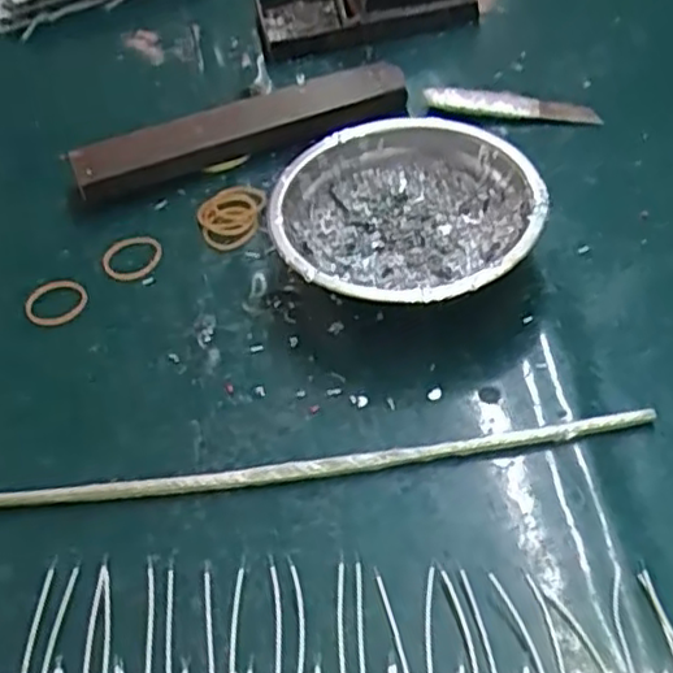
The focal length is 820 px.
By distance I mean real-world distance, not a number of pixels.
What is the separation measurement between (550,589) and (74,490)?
192mm

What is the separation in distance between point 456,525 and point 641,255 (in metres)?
0.17

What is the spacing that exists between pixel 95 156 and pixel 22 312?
0.321 ft

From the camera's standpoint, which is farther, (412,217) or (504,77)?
(504,77)

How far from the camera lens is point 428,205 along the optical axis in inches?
16.81

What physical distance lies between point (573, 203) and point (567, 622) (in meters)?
0.22

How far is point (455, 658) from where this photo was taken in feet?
0.94

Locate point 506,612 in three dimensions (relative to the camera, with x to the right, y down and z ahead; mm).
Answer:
(59, 96, 291)

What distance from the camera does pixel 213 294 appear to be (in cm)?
41.7

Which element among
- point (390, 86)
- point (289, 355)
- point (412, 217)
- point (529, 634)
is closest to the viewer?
point (529, 634)

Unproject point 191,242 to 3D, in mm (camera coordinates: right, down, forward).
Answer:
(-77, -50, 441)

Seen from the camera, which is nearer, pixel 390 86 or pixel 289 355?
pixel 289 355

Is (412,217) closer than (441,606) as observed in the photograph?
No

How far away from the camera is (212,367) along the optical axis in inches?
15.09

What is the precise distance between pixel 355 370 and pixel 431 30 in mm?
271

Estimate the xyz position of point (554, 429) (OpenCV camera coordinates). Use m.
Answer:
(0.089, 0.038, 0.333)

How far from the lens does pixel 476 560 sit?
305mm

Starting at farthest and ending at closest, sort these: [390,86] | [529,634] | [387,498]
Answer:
[390,86] → [387,498] → [529,634]

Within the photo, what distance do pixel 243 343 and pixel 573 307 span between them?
0.512 feet

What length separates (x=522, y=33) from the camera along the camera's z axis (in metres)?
0.52

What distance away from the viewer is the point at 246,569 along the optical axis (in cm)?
31.5

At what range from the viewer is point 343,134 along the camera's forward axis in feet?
1.39

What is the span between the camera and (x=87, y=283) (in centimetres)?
43.5
